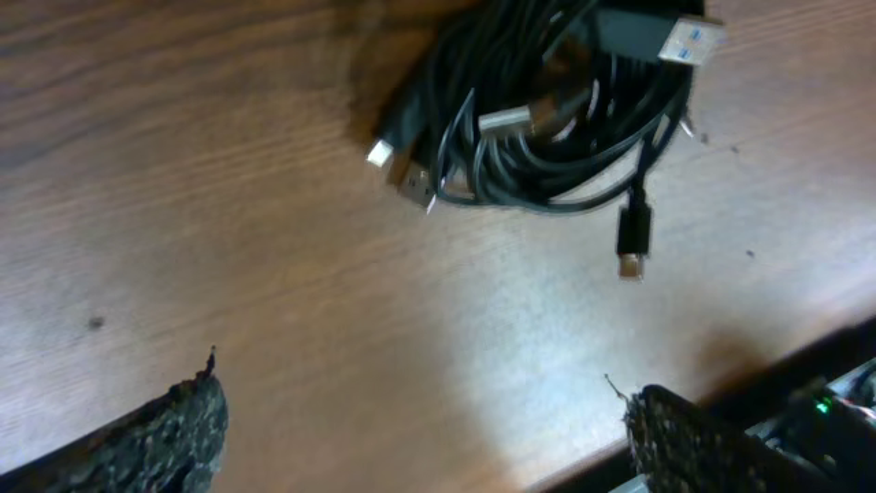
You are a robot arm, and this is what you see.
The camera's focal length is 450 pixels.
Measured at the fingertips, my distance to the small plug at (634, 230) is 0.08 m.
